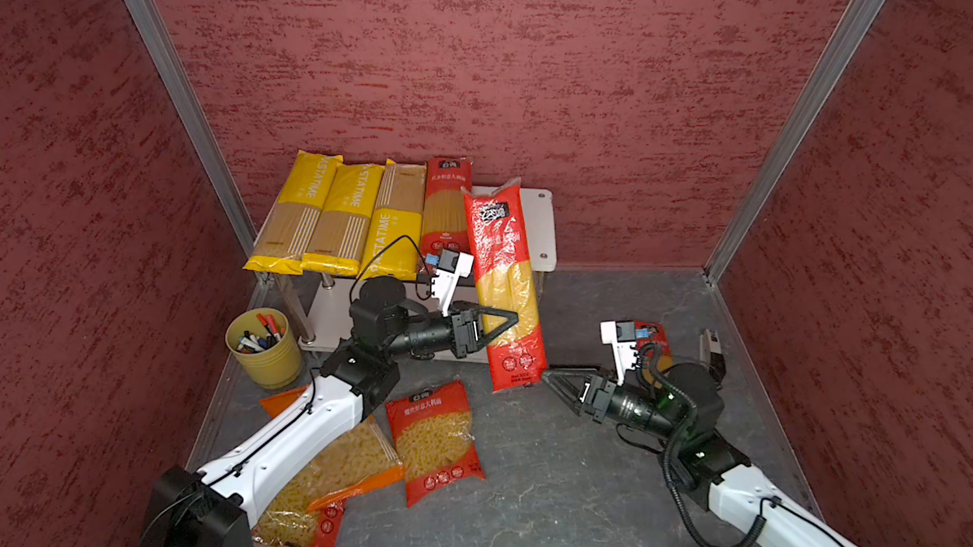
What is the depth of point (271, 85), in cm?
89.8
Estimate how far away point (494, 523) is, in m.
0.838
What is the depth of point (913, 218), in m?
0.718
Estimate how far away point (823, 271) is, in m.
0.895
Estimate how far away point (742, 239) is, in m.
1.160
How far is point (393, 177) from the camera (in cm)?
85.8
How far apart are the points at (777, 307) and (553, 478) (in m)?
0.627
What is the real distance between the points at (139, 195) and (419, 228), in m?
0.484
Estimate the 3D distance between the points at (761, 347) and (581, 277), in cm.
44.2
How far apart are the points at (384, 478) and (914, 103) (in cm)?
104.6
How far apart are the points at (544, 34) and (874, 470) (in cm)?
91.9
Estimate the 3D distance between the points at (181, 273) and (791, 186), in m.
1.251
